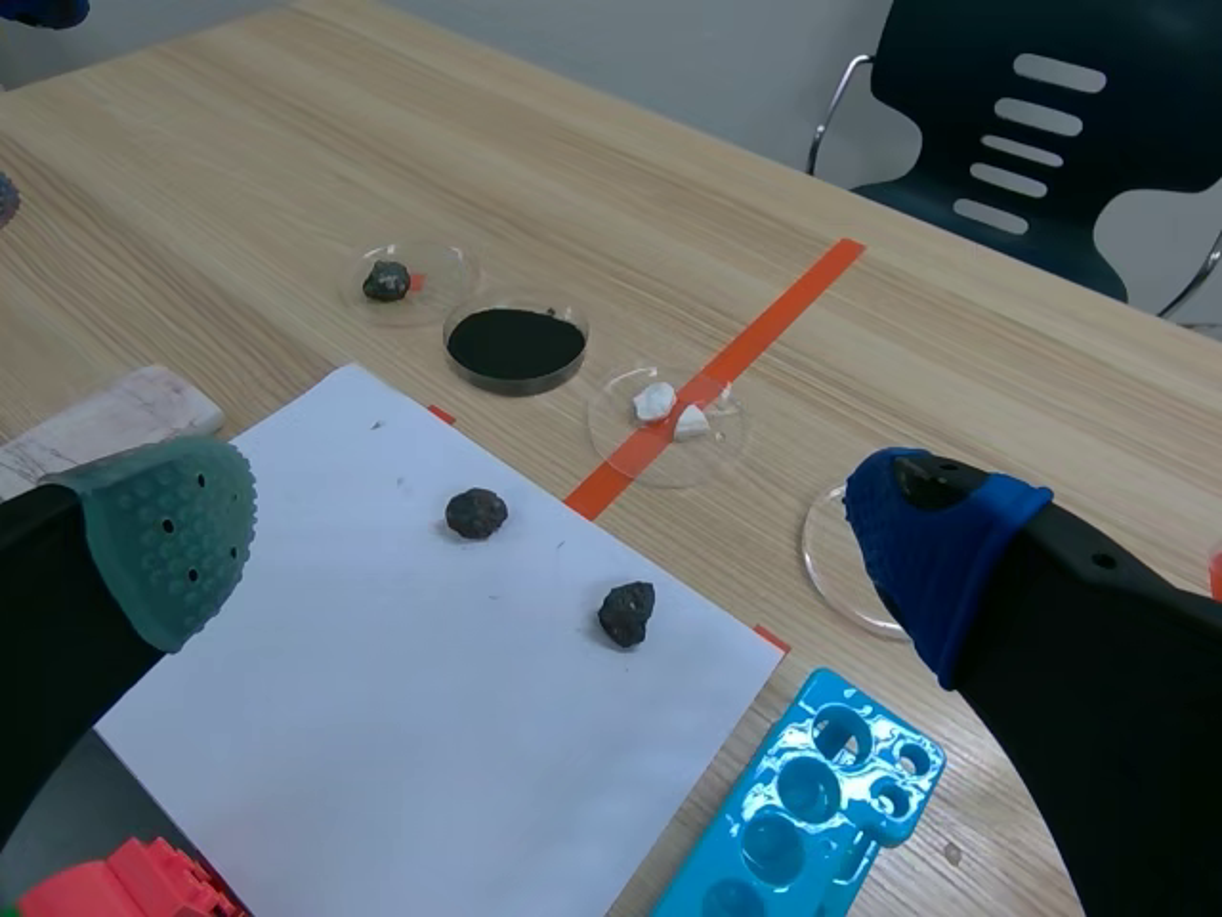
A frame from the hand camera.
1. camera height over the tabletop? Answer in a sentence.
The lens's height over the tabletop is 0.318 meters.
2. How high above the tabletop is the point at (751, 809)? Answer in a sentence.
Measured up from the tabletop, the point at (751, 809) is at 0.074 meters.
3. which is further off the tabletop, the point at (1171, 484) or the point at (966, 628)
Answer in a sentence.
Of the point at (1171, 484) and the point at (966, 628), the point at (966, 628) is higher.
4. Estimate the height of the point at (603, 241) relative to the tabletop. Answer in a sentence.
The point at (603, 241) is 0.000 meters above the tabletop.
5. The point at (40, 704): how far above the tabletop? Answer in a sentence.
Measured up from the tabletop, the point at (40, 704) is at 0.237 meters.
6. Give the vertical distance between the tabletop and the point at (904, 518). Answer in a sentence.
Measured up from the tabletop, the point at (904, 518) is at 0.235 meters.
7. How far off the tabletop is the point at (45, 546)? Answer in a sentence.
The point at (45, 546) is 0.250 meters above the tabletop.
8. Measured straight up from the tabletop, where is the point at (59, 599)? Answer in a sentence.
Measured up from the tabletop, the point at (59, 599) is at 0.244 meters.
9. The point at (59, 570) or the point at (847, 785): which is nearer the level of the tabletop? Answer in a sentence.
Of the point at (59, 570) and the point at (847, 785), the point at (847, 785) is lower.
